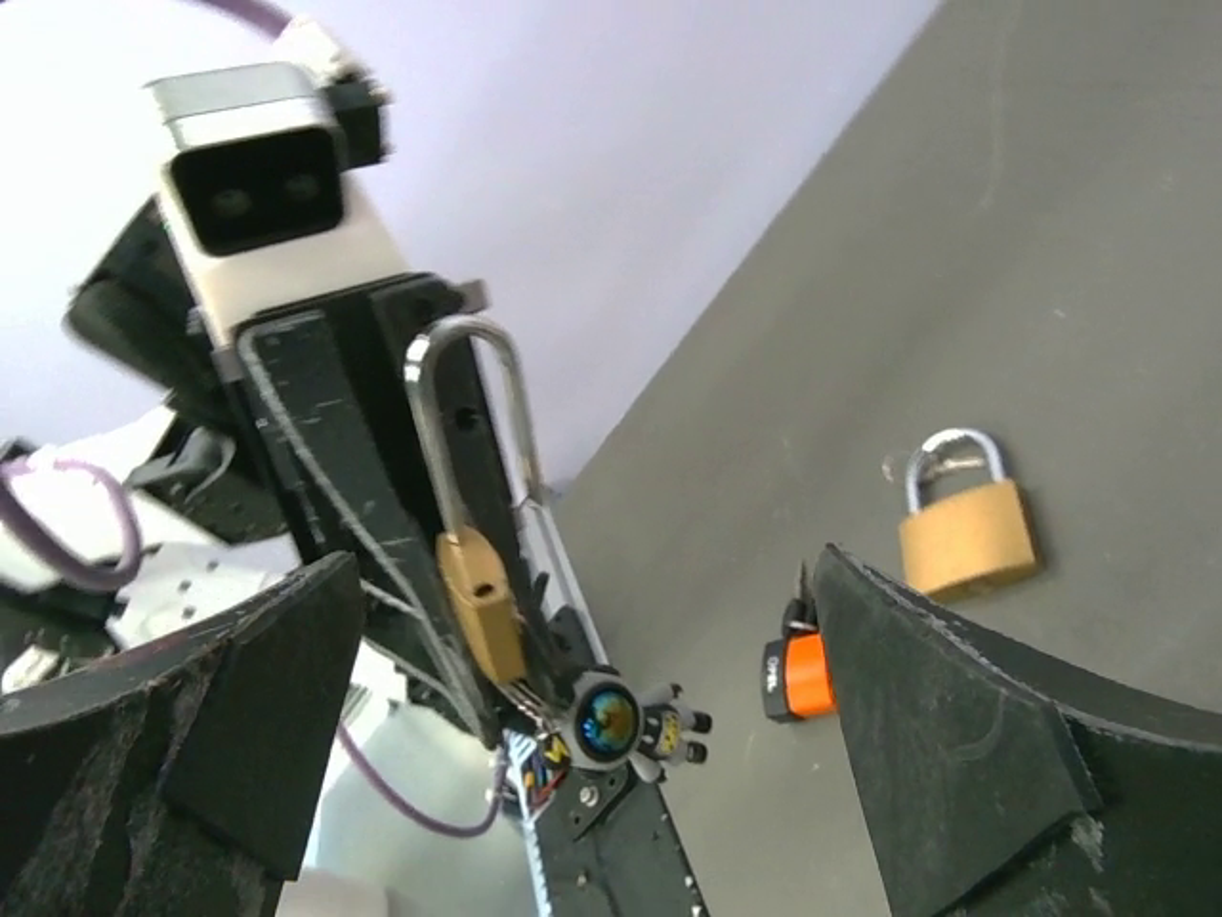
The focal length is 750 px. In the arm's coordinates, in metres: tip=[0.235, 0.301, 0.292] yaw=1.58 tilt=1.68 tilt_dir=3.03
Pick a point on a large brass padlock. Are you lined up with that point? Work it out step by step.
Large brass padlock: at (482, 600)
Where the gripper would land, going straight down: (1136, 905)
Offset right in the picture ≈ -0.037 m
Offset up in the picture ≈ 0.012 m
Picture right, in the arm's axes = (cos(yaw), sin(yaw)) = (cos(1.58), sin(1.58)) = (-0.009, 1.000)
Picture up, in the arm's axes = (-sin(yaw), cos(yaw)) = (-1.000, -0.009)
Move = offset right × picture right + offset up × picture up = -0.037 × (-0.009, 1.000) + 0.012 × (-1.000, -0.009) = (-0.012, -0.037) m
Goal = tip + move = (0.235, 0.301) + (-0.012, -0.037) = (0.223, 0.264) m
Distance to move = √((-0.012)² + (-0.037)²) = 0.039 m
Lined up (within 0.02 m)? 0.039 ≥ 0.02, so no
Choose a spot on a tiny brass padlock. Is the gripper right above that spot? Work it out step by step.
Tiny brass padlock: at (965, 543)
Where the gripper would land, going straight down: (1136, 905)
Offset right in the picture ≈ 0.008 m, ignoring height (the point only appears left of the landing spot because of the viewpoint)
Offset up in the picture ≈ 0.159 m
Picture right, in the arm's axes = (cos(yaw), sin(yaw)) = (cos(1.58), sin(1.58)) = (-0.009, 1.000)
Picture up, in the arm's axes = (-sin(yaw), cos(yaw)) = (-1.000, -0.009)
Move = offset right × picture right + offset up × picture up = 0.008 × (-0.009, 1.000) + 0.159 × (-1.000, -0.009) = (-0.159, 0.007) m
Goal = tip + move = (0.235, 0.301) + (-0.159, 0.007) = (0.076, 0.308) m
Distance to move = √((-0.159)² + 0.007²) = 0.159 m
Lined up (within 0.02 m)? 0.159 ≥ 0.02, so no
